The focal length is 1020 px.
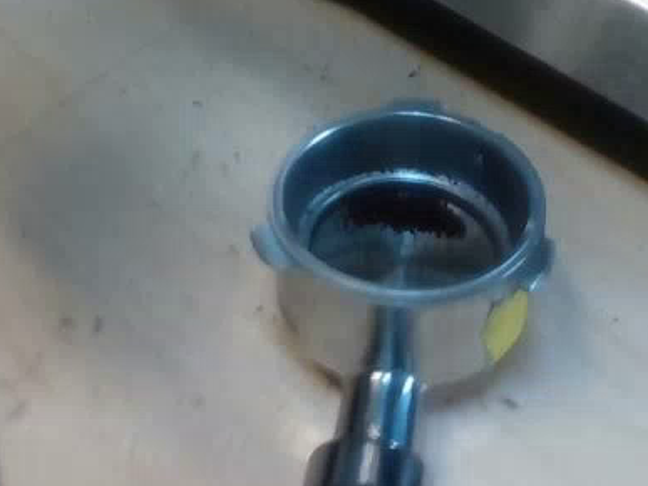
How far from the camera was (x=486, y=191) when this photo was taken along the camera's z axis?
235 millimetres

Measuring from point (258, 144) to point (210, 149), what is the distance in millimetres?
13

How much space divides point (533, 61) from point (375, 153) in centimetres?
5.8

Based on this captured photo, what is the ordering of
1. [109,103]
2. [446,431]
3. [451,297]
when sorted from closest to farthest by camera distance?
1. [451,297]
2. [446,431]
3. [109,103]

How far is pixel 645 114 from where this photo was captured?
25.5 cm

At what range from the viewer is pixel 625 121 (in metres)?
0.263

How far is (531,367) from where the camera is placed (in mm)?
239

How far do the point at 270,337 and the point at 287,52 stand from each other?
0.100 metres

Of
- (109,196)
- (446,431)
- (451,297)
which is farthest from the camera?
(109,196)

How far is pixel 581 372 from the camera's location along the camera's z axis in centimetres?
23.8

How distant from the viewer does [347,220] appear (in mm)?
240

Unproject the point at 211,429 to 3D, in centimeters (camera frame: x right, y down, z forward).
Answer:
(-2.5, 4.1, 22.6)

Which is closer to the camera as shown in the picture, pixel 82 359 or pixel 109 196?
pixel 82 359

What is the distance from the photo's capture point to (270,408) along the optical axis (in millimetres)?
230

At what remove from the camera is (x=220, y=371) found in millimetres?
235

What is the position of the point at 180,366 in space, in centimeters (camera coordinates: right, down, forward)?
(-3.3, 2.8, 23.6)

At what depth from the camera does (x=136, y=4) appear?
1.029 feet

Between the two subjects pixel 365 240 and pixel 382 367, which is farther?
pixel 365 240

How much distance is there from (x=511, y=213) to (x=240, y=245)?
0.071m

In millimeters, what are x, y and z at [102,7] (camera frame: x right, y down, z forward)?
(-66, -71, 312)

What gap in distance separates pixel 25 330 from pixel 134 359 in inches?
1.05

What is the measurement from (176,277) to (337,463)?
7.4 cm

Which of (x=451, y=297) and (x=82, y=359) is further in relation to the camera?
(x=82, y=359)
